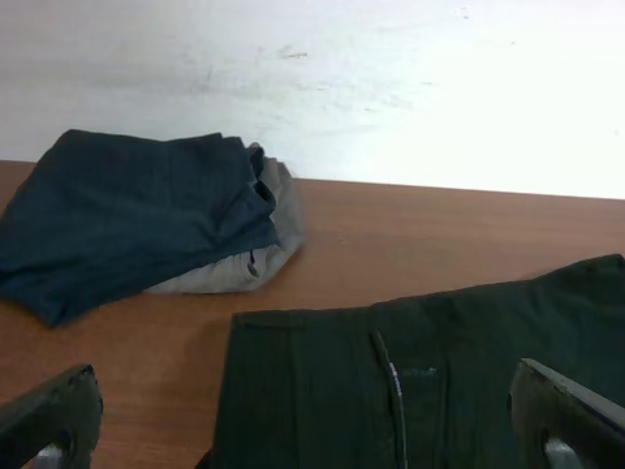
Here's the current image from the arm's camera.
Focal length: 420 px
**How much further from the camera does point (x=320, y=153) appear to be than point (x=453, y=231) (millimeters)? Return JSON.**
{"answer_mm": 87}

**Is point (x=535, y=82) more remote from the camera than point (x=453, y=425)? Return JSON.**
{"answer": true}

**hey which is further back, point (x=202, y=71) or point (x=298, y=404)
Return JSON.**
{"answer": "point (x=202, y=71)"}

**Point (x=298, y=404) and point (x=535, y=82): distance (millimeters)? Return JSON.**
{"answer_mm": 508}

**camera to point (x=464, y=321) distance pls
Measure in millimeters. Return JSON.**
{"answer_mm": 362}

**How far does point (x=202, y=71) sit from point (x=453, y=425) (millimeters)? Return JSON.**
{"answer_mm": 494}

